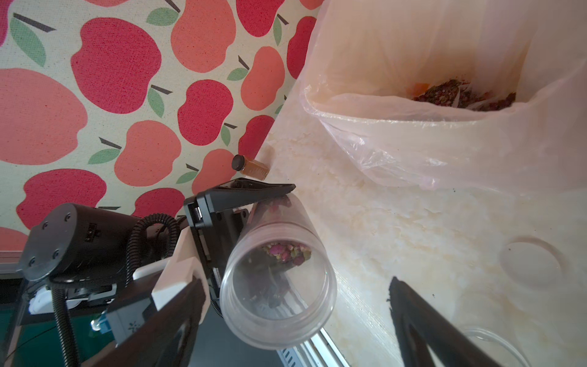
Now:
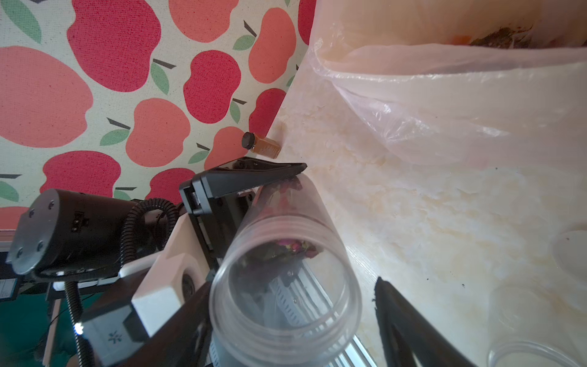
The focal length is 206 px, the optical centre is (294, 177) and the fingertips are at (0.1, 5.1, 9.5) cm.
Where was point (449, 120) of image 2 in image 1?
[406, 153]
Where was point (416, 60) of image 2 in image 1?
[380, 108]
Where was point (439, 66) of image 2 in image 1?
[395, 114]
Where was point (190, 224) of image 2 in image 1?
[191, 236]
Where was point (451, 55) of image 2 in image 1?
[403, 108]
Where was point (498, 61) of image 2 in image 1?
[432, 114]
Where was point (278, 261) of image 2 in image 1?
[268, 270]
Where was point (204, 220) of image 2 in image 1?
[205, 233]
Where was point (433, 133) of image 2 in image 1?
[395, 162]
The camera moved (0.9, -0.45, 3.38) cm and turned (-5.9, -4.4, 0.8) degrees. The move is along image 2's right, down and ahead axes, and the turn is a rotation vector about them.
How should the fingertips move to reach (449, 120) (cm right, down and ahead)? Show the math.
Same point in image 1: (406, 153)
Lens distortion: small
Without the rotation = (406, 153) rotated by (5.9, 4.4, -0.8) degrees = (429, 128)
Parallax in x = 429 - 449 = -20 px
Pixels from centre = 429 - 294 = 135 px
Depth = (focal length * move right - pixels from centre * move ahead) / parallax = (206 * 0.9 - 135 * 3.38) / (-20) = (185.4 - 456.3) / (-20) = -270.9 / (-20) = 13.5 cm
Right of the camera: about 10.1 cm
Down from the camera: about -3.5 cm
Offset = (right, down, depth) - fingertips = (10.1, -3.5, 13.5) - (0.1, 5.1, 9.5) = (10.0, -8.6, 4.0) cm
Is that point where the fingertips would close? no
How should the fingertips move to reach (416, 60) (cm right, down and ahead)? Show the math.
Same point in image 1: (380, 108)
Lens distortion: small
Without the rotation = (380, 108) rotated by (5.9, 4.4, -0.8) degrees = (402, 79)
Parallax in y = 79 - 60 = 19 px
Pixels from centre = 79 - 177 = -98 px
Depth = (focal length * move down - pixels from centre * move ahead) / parallax = (206 * (-0.45) - (-98) * 3.38) / 19 = (-92.7 - (-331.24)) / 19 = 238.54 / 19 = 12.6 cm
Right of the camera: about 7.5 cm
Down from the camera: about -6.7 cm
Offset = (right, down, depth) - fingertips = (7.5, -6.7, 12.6) - (0.1, 5.1, 9.5) = (7.4, -11.8, 3.1) cm
Is that point where the fingertips would close? no
